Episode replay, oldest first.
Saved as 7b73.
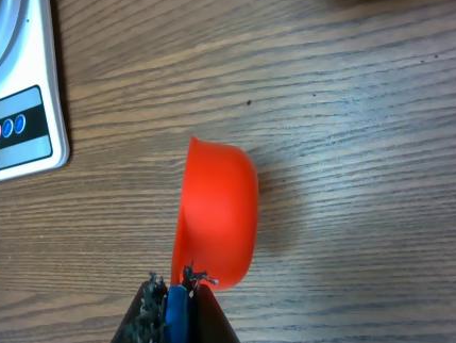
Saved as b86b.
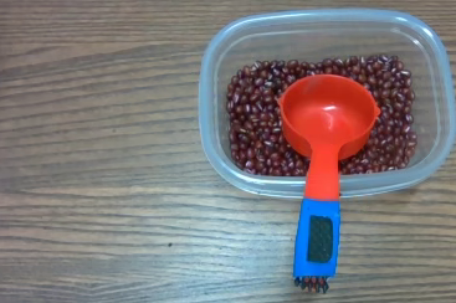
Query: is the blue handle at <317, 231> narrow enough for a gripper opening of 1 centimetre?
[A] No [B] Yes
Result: [A] No
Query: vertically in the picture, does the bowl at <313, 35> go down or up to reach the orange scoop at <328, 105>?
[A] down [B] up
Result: [A] down
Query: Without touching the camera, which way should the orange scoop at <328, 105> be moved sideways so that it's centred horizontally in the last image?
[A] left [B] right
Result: [A] left
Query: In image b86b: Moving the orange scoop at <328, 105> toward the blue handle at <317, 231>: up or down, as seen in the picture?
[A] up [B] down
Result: [B] down
